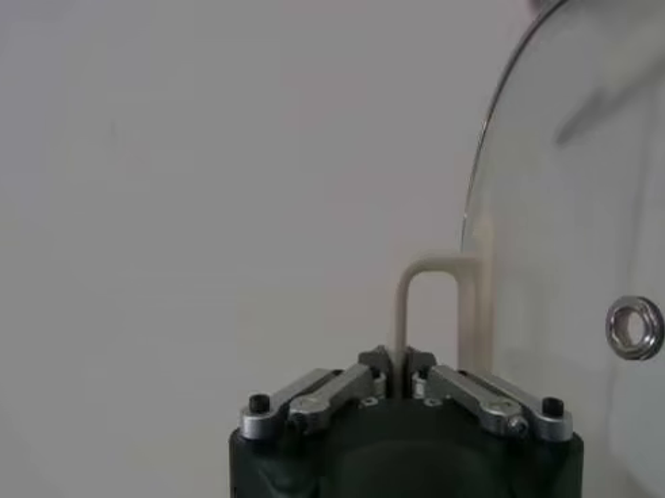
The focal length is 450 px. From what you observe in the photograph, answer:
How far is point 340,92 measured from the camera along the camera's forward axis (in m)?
0.497

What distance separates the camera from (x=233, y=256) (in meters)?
0.501

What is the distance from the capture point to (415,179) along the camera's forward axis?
19.40 inches

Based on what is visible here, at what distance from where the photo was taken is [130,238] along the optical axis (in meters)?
0.512

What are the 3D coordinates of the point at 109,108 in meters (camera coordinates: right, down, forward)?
(-0.252, -0.159, 0.525)

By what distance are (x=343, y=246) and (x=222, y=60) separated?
0.805 ft

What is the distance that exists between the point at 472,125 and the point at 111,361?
476 mm

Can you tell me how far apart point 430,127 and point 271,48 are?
0.197m

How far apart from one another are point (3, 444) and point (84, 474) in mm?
93

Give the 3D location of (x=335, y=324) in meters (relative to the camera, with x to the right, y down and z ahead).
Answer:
(0.004, 0.083, 0.493)

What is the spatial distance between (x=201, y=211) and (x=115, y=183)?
10.4 centimetres

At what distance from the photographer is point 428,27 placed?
496mm

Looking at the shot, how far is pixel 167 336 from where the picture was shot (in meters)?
0.501

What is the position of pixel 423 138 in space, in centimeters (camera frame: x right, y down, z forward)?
(10.3, -12.4, 49.4)

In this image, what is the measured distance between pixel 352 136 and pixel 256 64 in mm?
132

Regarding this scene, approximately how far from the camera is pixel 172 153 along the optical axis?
1.681ft

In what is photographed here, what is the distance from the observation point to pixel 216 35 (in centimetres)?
50.3

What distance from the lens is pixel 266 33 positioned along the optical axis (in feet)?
1.639
